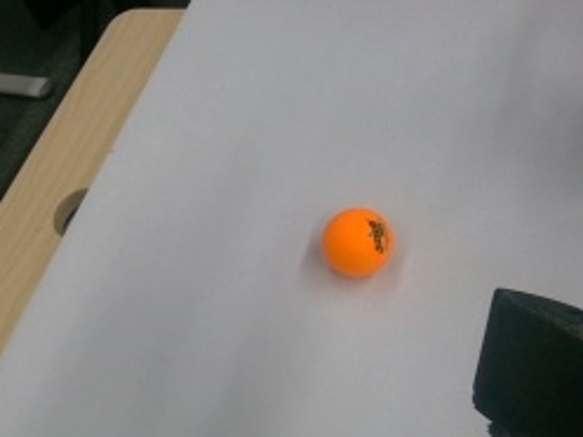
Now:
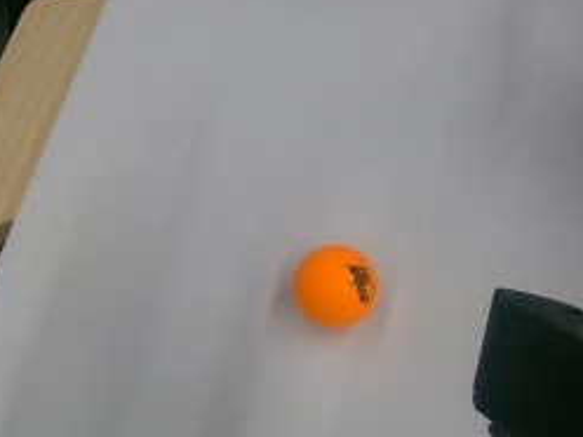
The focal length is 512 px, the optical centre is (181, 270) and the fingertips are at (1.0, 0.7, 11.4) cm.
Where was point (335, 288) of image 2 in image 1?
[356, 241]
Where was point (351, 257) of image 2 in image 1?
[371, 216]
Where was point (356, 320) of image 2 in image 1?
[373, 269]
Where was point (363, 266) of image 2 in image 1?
[380, 223]
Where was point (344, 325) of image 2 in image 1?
[363, 272]
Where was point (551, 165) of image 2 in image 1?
[547, 161]
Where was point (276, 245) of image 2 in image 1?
[309, 212]
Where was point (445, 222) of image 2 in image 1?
[454, 200]
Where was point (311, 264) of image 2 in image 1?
[337, 222]
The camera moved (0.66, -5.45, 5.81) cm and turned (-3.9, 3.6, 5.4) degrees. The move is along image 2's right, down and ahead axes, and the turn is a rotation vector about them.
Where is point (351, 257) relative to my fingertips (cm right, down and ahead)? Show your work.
Same point in image 1: (371, 216)
Lens distortion: small
Without the rotation = (371, 216) rotated by (3.9, -3.6, -5.4) degrees = (330, 166)
Disparity in y = 166 - 257 = -91 px
Pixels from centre = 166 - 270 = -104 px
Depth = (focal length * move down - pixels from centre * move ahead) / disparity = (512 * (-5.45) - (-104) * 5.81) / (-91) = (-2790.4 - (-604.24)) / (-91) = -2186.16 / (-91) = 24.0 cm
Right of the camera = (x - centre x) * depth / focal length = (351 - 181) * 24.0 / 512 = 8.0 cm
Down from the camera = (y - centre y) * depth / focal length = (257 - 270) * 24.0 / 512 = -0.6 cm
From the fingertips = (right, down, depth) - fingertips = (8.0, -0.6, 24.0) - (1.0, 0.7, 11.4) = (7.0, -1.3, 12.6) cm
Between the fingers? no
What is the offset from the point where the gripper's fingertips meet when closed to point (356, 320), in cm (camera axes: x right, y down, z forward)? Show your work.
Same point in image 1: (373, 269)
Lens distortion: small
Without the rotation = (373, 269) rotated by (3.9, -3.6, -5.4) degrees = (335, 218)
Disparity in y = 218 - 320 = -102 px
Pixels from centre = 218 - 270 = -52 px
Depth = (focal length * move down - pixels from centre * move ahead) / disparity = (512 * (-5.45) - (-52) * 5.81) / (-102) = (-2790.4 - (-302.12)) / (-102) = -2488.28 / (-102) = 24.4 cm
Right of the camera = (x - centre x) * depth / focal length = (356 - 181) * 24.4 / 512 = 8.3 cm
Down from the camera = (y - centre y) * depth / focal length = (320 - 270) * 24.4 / 512 = 2.4 cm
From the fingertips = (right, down, depth) - fingertips = (8.3, 2.4, 24.4) - (1.0, 0.7, 11.4) = (7.3, 1.7, 13.0) cm
Between the fingers? no
